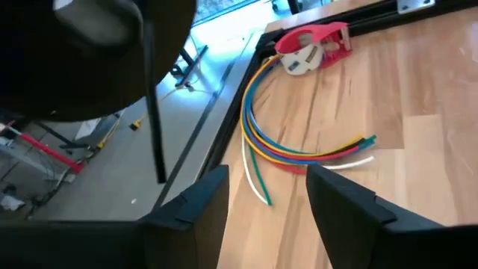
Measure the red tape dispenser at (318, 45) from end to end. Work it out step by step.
Real span ~ 12.3 cm
Edges: (280, 56), (348, 37)
Span in the image = sqrt((348 - 280)**2 + (56 - 37)**2) = 71 px
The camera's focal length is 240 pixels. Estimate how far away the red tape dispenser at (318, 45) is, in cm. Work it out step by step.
Distance = focal length * real span / span in the image = 240 * 12.3 / 71 = 41.6 cm
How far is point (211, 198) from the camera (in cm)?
7.3
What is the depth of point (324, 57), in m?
0.454
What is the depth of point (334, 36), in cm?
43.0
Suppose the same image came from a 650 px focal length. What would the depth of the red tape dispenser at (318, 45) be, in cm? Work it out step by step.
Distance = focal length * real span / span in the image = 650 * 12.3 / 71 = 112.6 cm
